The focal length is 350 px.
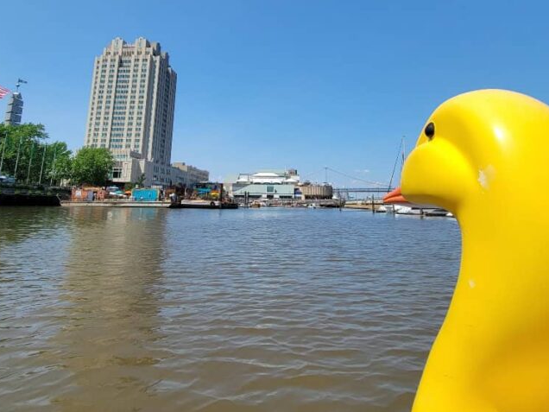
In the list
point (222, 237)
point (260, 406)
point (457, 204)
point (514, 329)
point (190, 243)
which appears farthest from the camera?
point (222, 237)

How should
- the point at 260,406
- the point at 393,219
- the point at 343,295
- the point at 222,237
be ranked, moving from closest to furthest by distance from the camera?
the point at 260,406, the point at 343,295, the point at 222,237, the point at 393,219

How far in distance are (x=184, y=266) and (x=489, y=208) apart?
983cm

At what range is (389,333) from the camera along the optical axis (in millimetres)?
5128

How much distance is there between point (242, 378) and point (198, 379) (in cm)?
47

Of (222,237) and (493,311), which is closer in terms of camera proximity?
(493,311)

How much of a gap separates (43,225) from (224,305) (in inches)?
852

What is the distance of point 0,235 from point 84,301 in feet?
44.9

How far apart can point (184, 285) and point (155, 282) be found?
2.72ft

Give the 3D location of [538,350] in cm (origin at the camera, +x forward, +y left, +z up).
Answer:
(144, -109, -60)

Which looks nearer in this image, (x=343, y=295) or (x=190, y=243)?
(x=343, y=295)

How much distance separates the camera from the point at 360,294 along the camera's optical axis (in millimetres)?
7416

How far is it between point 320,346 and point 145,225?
24127 mm

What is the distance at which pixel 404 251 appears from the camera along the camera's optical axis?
1508 cm

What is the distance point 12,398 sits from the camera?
3.27 m

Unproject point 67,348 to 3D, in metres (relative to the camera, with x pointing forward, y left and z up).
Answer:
(4.45, 2.61, -1.80)

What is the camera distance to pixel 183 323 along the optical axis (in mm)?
5467

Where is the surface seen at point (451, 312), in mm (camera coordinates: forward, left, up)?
(1720, -874, -525)

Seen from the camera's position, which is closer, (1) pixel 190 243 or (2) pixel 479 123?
(2) pixel 479 123

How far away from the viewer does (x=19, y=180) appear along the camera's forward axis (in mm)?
72905

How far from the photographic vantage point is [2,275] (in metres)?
8.55

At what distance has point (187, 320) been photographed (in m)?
5.59

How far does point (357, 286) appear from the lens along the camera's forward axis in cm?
825
